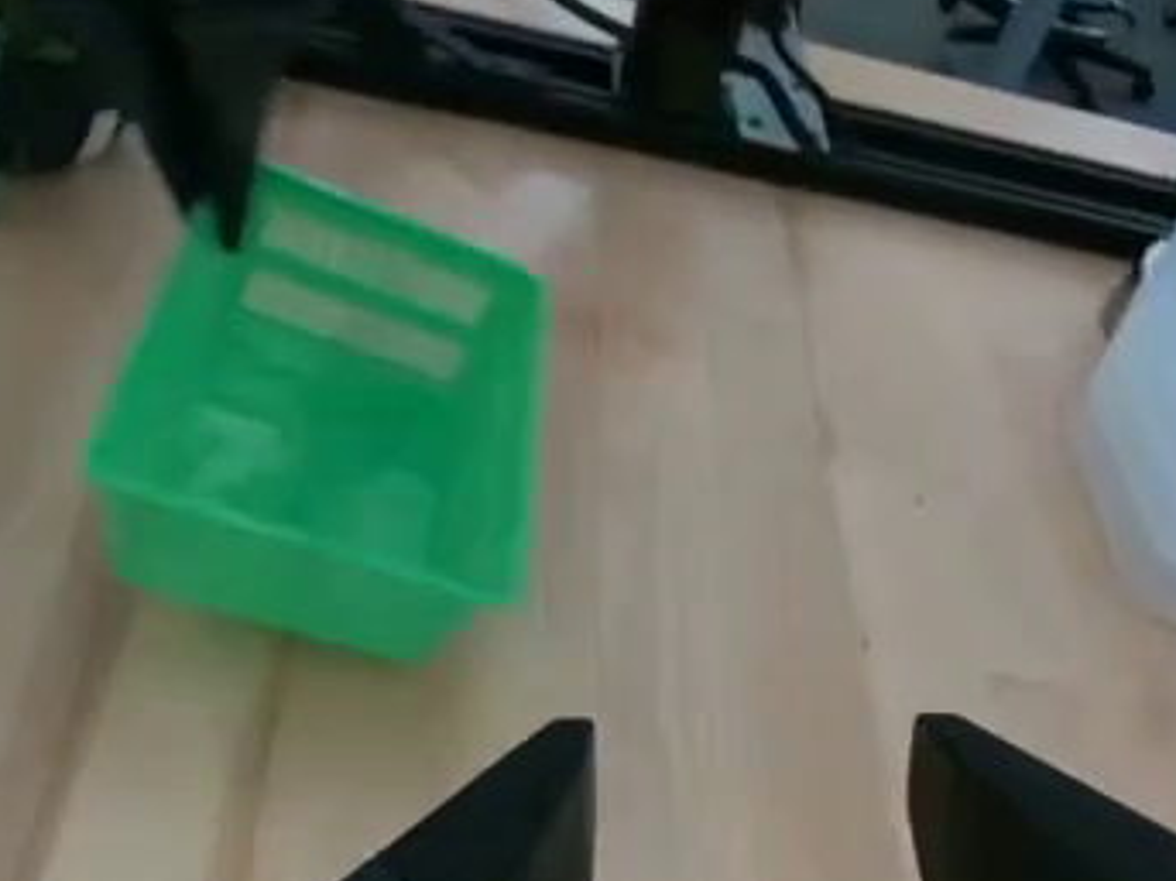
Judging by the image, how wide do you think the green basket is?
a: 0.216 m
b: 0.068 m
c: 0.121 m
c
